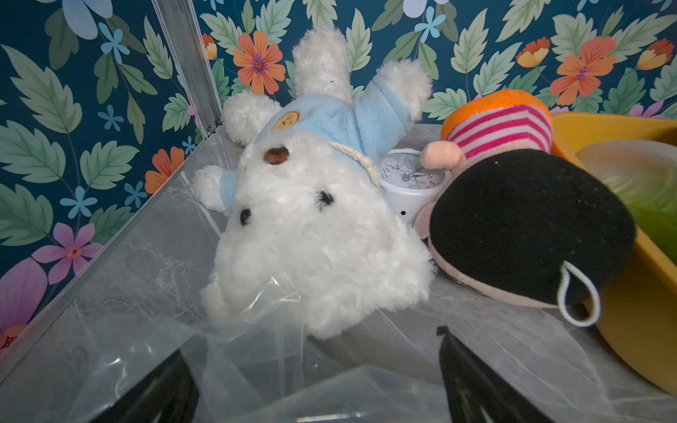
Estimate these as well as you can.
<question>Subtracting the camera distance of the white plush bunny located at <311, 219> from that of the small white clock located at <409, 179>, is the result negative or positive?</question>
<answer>positive</answer>
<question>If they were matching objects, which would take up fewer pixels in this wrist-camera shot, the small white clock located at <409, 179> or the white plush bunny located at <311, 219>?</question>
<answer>the small white clock</answer>
